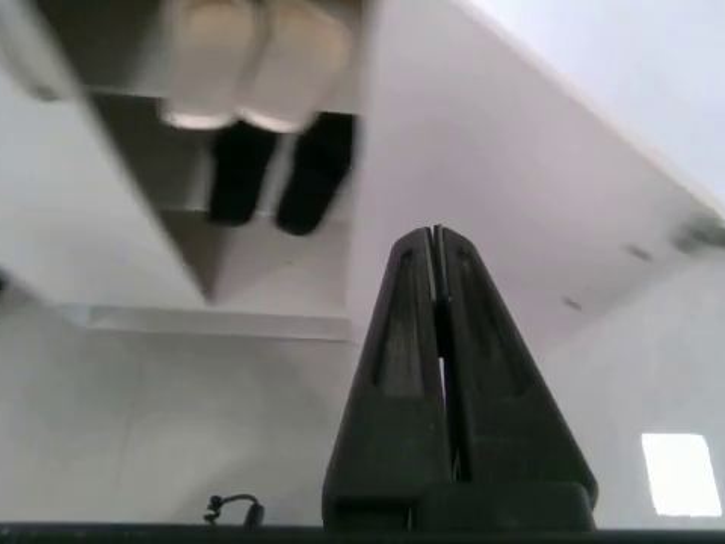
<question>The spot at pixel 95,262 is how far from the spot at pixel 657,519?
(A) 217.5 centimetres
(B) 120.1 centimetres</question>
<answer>(B) 120.1 centimetres</answer>
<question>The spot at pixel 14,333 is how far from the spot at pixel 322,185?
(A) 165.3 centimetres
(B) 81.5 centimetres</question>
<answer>(B) 81.5 centimetres</answer>
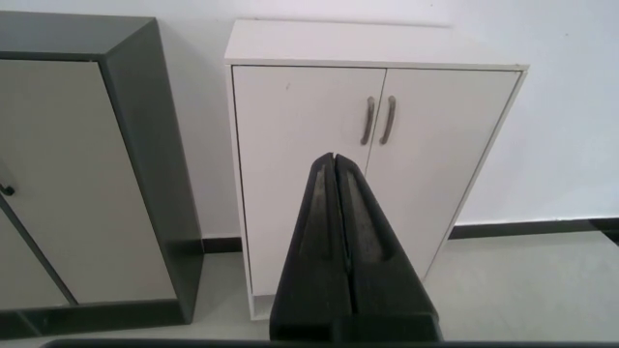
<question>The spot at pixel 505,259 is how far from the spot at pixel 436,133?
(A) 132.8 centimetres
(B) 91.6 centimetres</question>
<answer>(B) 91.6 centimetres</answer>
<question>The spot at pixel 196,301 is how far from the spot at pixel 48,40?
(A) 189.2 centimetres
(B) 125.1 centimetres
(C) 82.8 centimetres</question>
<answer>(C) 82.8 centimetres</answer>
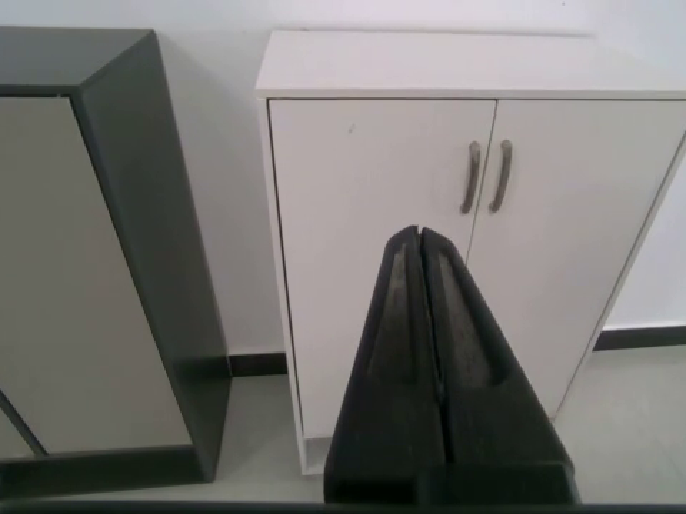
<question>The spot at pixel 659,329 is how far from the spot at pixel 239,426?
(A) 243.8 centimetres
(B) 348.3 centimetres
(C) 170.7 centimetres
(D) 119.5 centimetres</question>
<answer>(D) 119.5 centimetres</answer>
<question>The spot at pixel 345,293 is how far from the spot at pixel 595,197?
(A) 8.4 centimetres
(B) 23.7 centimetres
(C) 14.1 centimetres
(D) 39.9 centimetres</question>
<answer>(D) 39.9 centimetres</answer>
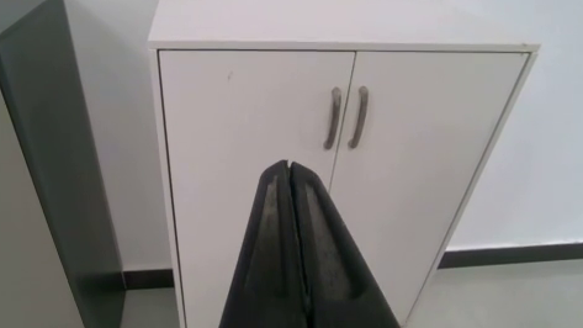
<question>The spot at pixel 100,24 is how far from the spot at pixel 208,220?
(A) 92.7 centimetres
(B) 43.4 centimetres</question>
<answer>(B) 43.4 centimetres</answer>
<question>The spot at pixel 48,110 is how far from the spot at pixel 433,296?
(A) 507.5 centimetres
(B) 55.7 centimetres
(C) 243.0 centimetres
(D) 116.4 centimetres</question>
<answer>(D) 116.4 centimetres</answer>
